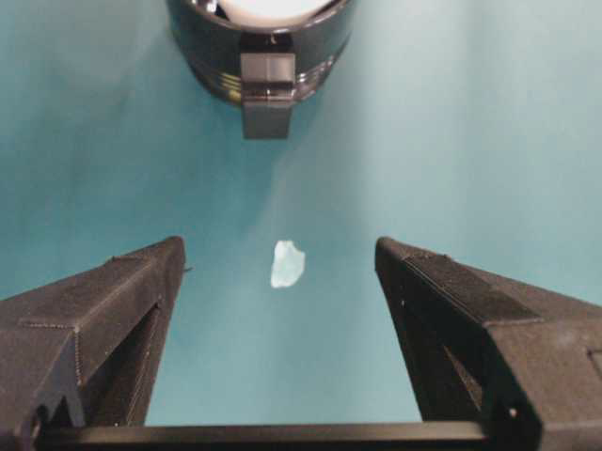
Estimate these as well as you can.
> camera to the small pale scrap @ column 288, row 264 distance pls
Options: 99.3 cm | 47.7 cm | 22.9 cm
22.9 cm
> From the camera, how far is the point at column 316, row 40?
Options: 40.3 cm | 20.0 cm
20.0 cm
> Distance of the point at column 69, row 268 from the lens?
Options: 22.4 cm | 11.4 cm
22.4 cm
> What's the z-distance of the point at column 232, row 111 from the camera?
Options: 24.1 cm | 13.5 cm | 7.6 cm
24.1 cm
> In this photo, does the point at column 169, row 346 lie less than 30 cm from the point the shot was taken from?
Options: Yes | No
Yes
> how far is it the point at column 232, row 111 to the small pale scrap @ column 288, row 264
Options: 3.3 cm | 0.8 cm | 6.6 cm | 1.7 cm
6.6 cm
